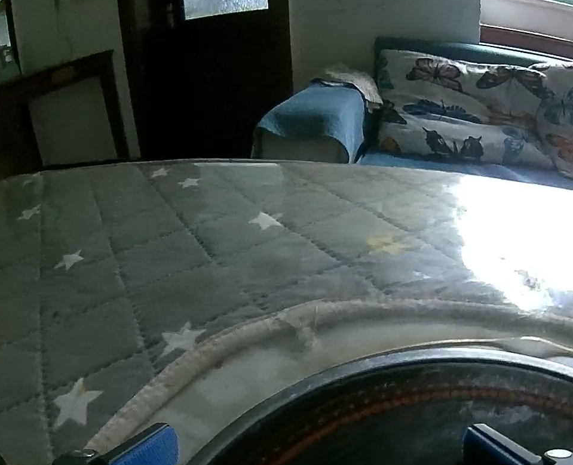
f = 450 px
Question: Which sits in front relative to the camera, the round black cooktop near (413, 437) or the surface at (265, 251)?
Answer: the round black cooktop near (413, 437)

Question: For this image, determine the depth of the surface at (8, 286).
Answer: 26.0 centimeters

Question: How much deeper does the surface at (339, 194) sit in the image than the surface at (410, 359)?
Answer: 14.8 centimeters

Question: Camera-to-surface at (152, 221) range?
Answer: 31.7 centimeters

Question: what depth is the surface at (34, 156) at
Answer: 236.5 centimeters

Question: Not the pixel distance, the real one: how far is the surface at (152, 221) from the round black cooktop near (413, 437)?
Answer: 24.0 centimeters

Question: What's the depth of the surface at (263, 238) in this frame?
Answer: 27.7 centimeters

